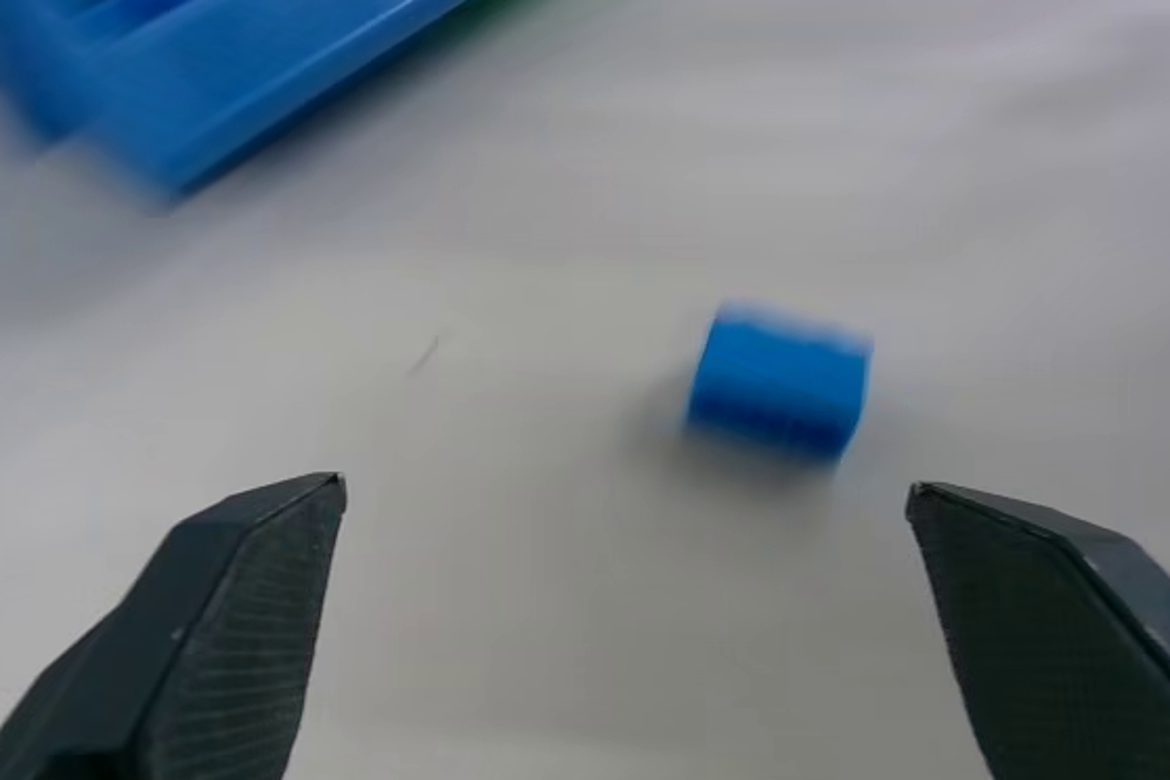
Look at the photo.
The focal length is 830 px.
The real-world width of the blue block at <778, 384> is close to 1.2in.
